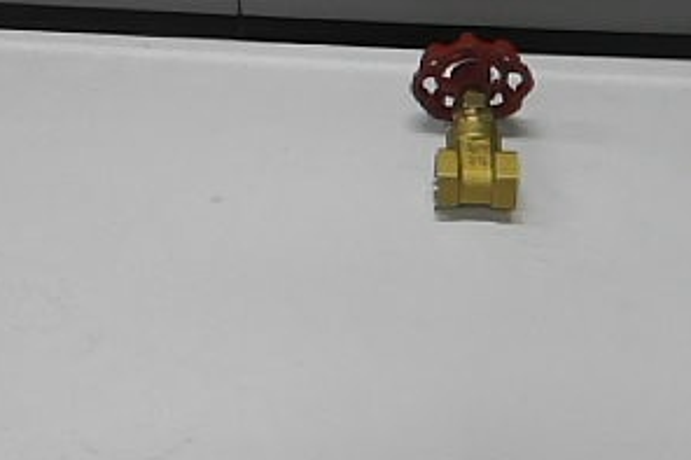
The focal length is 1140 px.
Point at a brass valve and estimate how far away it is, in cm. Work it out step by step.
Pixel: (470, 80)
Endpoints: (469, 207), (475, 37)
Size in the image = √((475 - 469)² + (207 - 37)²) = 170 px
Physical size ≈ 7.3 cm
Distance = focal length × physical size / size in the image = 1140 × 7.3 / 170 = 49.0 cm
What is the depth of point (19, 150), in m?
0.482
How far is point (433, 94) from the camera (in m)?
0.503
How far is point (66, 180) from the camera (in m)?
0.472
